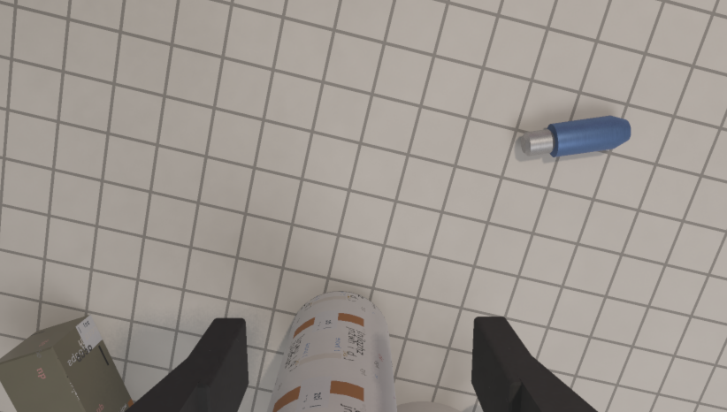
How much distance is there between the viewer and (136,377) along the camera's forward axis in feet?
0.94

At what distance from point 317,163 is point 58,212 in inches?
5.41

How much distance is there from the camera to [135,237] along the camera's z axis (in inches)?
10.47

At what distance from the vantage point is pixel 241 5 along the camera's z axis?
24.0cm

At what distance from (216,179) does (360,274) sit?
0.09 meters

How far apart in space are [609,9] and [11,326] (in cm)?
35.0

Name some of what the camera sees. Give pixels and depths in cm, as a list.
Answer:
- plug [577,136]: 23.8 cm
- box [64,375]: 24.4 cm

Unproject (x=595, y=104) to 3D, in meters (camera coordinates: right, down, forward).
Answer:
(0.115, -0.050, 0.250)

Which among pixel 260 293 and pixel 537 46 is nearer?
pixel 537 46

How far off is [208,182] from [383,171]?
0.09 metres

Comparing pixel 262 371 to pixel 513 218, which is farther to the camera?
pixel 262 371

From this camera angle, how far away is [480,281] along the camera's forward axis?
0.27 meters

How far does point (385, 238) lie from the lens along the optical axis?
0.873 ft

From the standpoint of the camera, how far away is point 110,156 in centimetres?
25.6

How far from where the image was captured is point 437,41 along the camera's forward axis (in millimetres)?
244

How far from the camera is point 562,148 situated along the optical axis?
0.24 meters

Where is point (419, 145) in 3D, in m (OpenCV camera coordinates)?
(0.028, -0.030, 0.255)

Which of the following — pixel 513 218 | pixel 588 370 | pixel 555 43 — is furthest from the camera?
pixel 588 370
